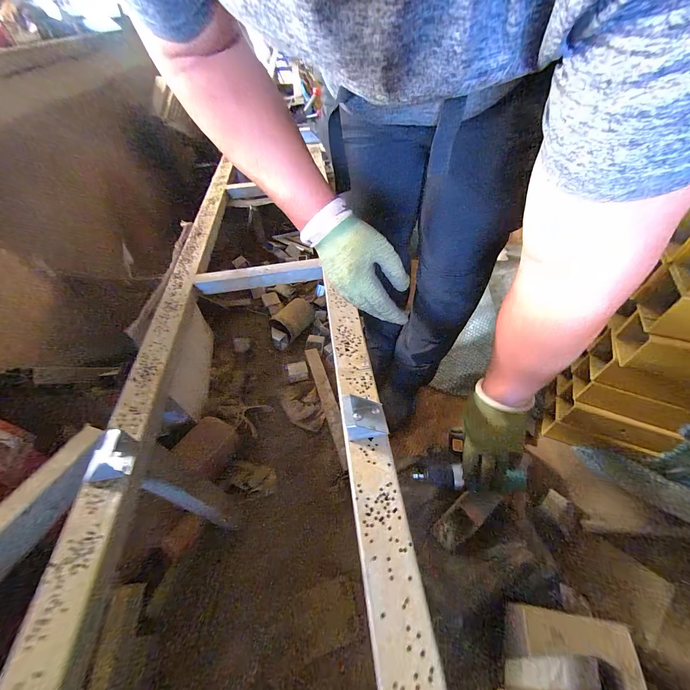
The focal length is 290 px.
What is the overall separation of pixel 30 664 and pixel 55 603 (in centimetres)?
3.7

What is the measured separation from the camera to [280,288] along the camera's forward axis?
118.2 cm

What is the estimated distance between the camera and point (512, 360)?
0.384 m

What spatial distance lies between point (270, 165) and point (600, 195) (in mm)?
334

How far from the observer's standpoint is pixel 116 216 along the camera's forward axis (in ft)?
3.514

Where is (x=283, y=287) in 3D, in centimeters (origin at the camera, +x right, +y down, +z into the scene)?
(-24.6, -23.1, 118.2)

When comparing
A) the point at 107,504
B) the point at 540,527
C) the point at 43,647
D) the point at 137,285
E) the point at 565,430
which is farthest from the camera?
the point at 137,285

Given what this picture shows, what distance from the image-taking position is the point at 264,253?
1.353m

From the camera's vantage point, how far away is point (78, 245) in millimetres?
874

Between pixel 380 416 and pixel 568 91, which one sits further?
pixel 380 416

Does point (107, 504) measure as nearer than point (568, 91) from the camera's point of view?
No

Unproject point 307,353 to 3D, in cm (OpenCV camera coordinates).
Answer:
(-12.7, 2.9, 98.3)

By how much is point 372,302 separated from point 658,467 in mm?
817

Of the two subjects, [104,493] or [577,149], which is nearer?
[577,149]

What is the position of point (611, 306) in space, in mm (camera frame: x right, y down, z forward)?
(242, -35, 267)

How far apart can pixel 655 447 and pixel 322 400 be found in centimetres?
78.0

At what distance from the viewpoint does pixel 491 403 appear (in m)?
0.472

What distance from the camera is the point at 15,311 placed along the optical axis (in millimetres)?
531

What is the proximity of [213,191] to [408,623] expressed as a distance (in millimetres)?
996

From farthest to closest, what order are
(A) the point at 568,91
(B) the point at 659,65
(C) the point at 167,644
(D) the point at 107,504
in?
(C) the point at 167,644 → (D) the point at 107,504 → (A) the point at 568,91 → (B) the point at 659,65

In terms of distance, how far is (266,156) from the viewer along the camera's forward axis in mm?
359

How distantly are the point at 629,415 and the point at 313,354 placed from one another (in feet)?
2.561

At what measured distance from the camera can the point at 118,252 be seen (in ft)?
3.411
